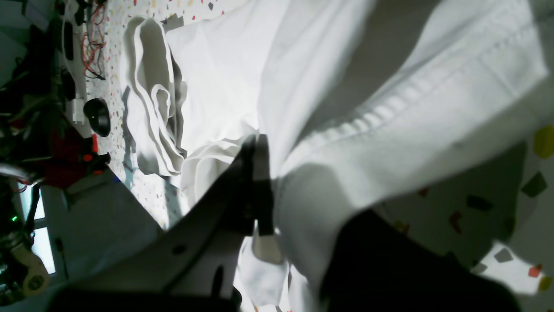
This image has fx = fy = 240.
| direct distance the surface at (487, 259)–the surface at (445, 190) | 40 millimetres |
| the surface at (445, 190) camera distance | 129 millimetres |
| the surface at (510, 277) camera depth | 117 millimetres |
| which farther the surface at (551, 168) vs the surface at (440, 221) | The surface at (440, 221) |
